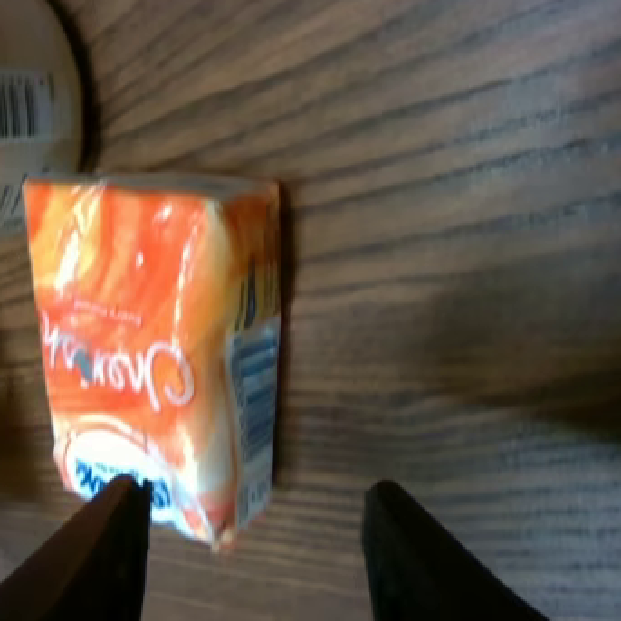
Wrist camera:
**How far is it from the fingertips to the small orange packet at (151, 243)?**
The gap from the gripper tips to the small orange packet is around 4.8 cm.

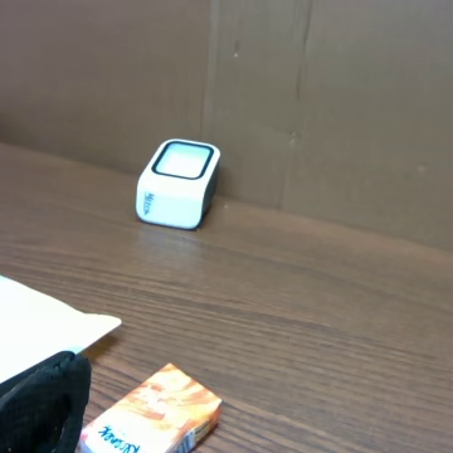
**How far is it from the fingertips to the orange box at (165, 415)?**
The gap from the gripper tips to the orange box is around 20.0 cm.

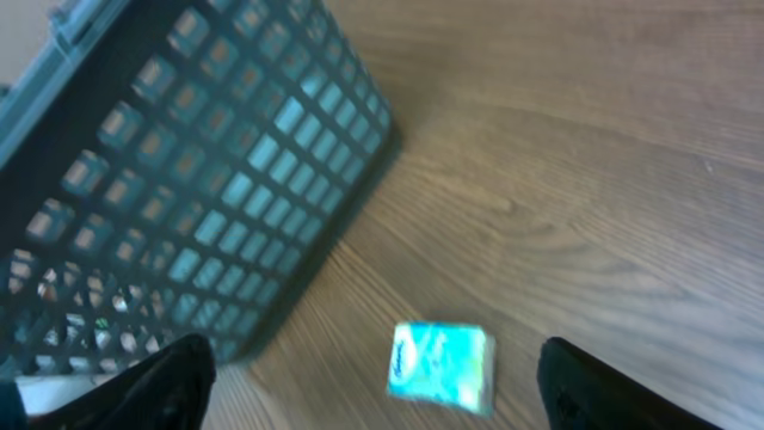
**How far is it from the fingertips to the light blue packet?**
The gap from the gripper tips to the light blue packet is around 19.6 cm.

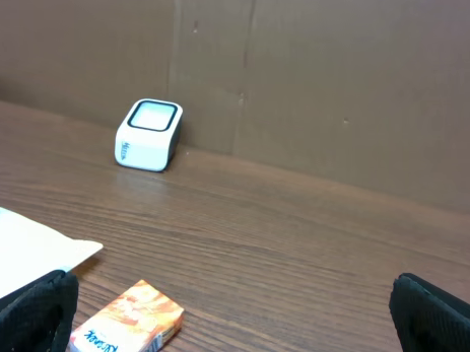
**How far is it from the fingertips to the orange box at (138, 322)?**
The gap from the gripper tips to the orange box is around 20.0 cm.

